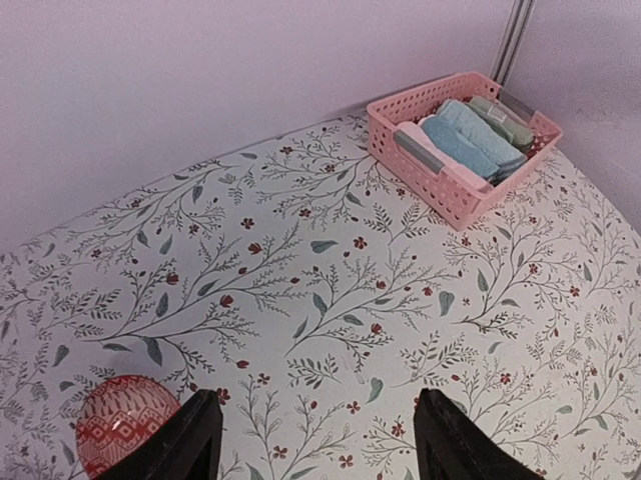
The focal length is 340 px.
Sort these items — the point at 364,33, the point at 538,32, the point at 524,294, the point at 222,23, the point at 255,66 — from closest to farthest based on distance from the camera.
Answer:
the point at 222,23
the point at 524,294
the point at 255,66
the point at 364,33
the point at 538,32

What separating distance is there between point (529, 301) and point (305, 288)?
28.1cm

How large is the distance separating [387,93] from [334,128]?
13.0cm

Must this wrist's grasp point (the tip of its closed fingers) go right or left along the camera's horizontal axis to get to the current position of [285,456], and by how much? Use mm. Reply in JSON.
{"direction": "left", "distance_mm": 30}

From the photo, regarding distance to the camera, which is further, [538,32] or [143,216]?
[538,32]

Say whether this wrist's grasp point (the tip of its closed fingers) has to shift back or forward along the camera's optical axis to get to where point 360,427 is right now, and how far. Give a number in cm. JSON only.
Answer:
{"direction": "forward", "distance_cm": 19.6}

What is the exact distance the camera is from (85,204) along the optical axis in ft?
1.39

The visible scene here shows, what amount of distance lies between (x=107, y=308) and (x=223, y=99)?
1.015 feet

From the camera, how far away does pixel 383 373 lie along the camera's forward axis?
1.054 feet

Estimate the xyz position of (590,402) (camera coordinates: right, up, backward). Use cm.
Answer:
(33.0, -20.3, -28.7)

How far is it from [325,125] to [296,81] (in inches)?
3.97

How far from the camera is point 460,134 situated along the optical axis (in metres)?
0.46

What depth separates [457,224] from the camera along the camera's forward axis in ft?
1.38

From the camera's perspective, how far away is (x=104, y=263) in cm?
38.2

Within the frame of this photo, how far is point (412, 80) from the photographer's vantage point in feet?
1.88

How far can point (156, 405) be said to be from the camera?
0.889 ft

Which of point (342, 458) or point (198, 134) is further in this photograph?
point (198, 134)

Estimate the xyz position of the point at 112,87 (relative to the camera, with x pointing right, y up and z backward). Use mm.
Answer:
(-244, 176, -331)

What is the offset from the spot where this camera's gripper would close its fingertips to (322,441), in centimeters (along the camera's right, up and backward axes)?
(0.4, -14.3, -18.7)

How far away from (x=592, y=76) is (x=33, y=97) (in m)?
0.90

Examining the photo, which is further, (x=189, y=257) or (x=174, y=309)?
(x=189, y=257)

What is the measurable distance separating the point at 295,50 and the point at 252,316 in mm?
351

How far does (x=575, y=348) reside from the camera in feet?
1.08

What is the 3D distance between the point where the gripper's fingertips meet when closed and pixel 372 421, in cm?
24.2

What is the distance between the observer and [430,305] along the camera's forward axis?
1.200 feet

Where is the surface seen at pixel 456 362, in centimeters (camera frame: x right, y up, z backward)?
(14.8, -13.7, -32.7)

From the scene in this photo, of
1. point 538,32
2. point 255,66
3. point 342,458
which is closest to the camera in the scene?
point 342,458
